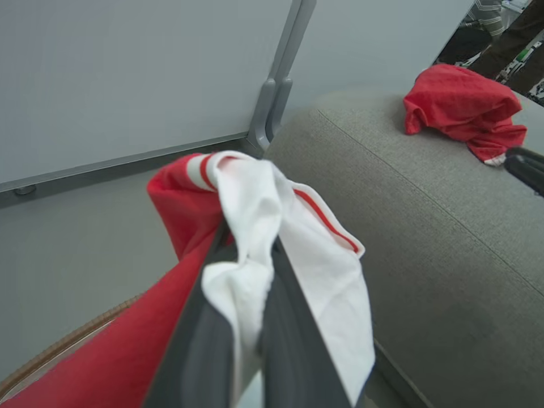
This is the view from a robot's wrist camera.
How much distance separates the camera from pixel column 429, row 196 (inches)? -> 14.5 inches
how far away is pixel column 474, row 177 from pixel column 272, row 88
Report lengths in inches. -> 19.5 inches
For this image, determine the depth of pixel column 474, row 177. Report lengths in inches. -> 15.2 inches
Let me know the depth of pixel column 272, row 88. Report lengths in inches. -> 27.9 inches
Tell me the distance from the viewpoint to pixel column 484, row 188. Report lengths in inches. -> 14.8 inches
Distance of pixel column 429, row 196 relative to pixel column 441, row 389 (inches)? -> 10.0 inches
Distance between pixel column 259, row 304 and pixel column 137, row 278 please
Report lengths in inches. -> 19.3 inches
Checking: how far is pixel column 441, row 389 from my camera right now (inches)? -> 15.1 inches
